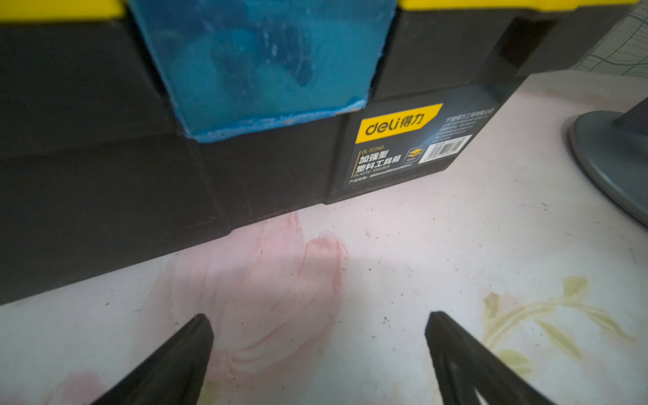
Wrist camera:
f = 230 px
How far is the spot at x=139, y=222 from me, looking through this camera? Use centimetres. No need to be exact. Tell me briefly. Its depth is about 11 centimeters.
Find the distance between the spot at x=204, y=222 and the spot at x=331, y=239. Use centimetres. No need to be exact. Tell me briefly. That's roughly 8 centimeters.
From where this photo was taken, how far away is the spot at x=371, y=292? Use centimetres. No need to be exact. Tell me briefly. Estimated at 15 centimeters.
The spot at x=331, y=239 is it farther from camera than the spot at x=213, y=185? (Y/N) Y
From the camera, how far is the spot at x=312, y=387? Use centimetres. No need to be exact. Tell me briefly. That's 12 centimeters.
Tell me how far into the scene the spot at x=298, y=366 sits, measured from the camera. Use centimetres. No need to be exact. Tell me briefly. The camera is 12 centimeters from the spot at x=298, y=366.
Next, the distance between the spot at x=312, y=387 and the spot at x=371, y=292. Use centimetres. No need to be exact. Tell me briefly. 6 centimeters or so.
